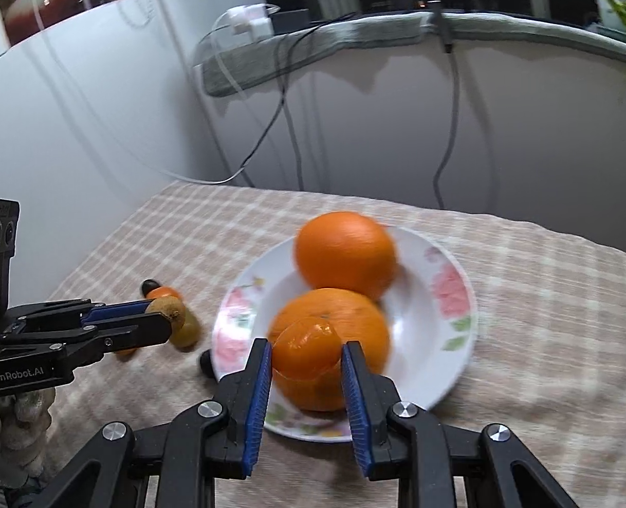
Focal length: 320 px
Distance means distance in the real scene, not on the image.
Between the spot at pixel x=75, y=213 and the spot at pixel x=490, y=248, the distance is 22.7 in.
Seen from the camera, the spot at pixel x=490, y=248 lies at a depth of 9.9 in.
The spot at pixel x=303, y=92 sits 18.1 in from the camera.
